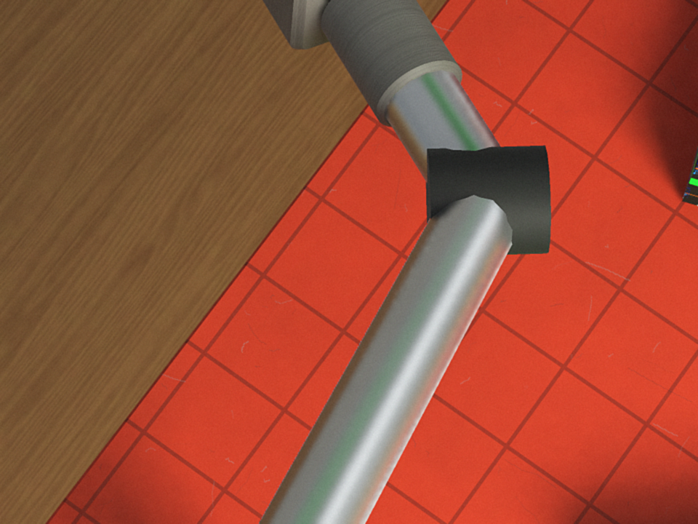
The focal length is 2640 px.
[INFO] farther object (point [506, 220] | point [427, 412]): point [427, 412]
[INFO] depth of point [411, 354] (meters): 1.21
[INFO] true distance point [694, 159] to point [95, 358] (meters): 0.90
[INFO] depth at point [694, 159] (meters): 1.59
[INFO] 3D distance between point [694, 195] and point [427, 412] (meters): 0.21
